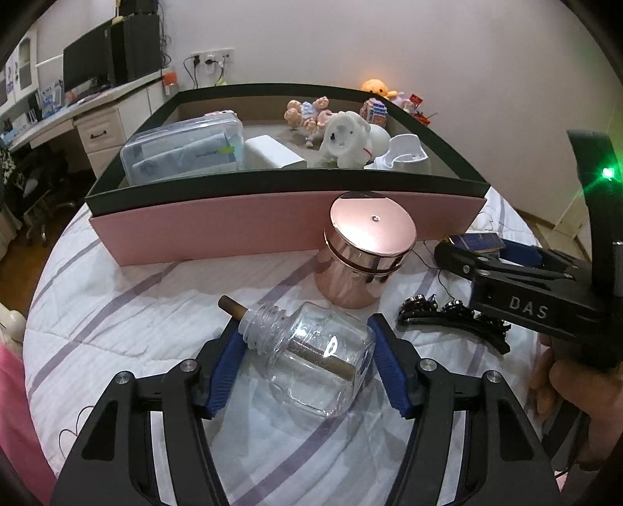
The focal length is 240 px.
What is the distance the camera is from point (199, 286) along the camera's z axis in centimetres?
12.9

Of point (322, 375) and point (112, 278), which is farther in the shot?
point (112, 278)

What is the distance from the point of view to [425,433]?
0.142 feet

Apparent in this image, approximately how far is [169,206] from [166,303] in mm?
54

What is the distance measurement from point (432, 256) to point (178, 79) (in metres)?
1.495

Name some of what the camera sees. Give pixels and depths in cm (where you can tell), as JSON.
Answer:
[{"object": "rose-gold canister", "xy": [362, 249], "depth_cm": 9.9}, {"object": "black hair clip", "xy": [452, 315], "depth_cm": 12.6}, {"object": "clear glass bottle", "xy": [312, 350]}, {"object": "blue box", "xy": [477, 241], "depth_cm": 15.8}]

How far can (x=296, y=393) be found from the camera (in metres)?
0.090

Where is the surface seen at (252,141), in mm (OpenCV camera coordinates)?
(-39, -83, 159)

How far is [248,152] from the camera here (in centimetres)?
15.7

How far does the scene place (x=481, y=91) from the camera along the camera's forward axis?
0.915 m

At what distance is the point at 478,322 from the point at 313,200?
0.131 metres

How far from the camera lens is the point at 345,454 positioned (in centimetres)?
8.0

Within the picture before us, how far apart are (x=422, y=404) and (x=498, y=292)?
70 mm

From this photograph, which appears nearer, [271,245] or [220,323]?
[220,323]

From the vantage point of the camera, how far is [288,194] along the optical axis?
0.118 meters

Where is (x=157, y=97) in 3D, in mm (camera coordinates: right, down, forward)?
(-759, -807, 849)

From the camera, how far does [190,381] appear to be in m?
0.065
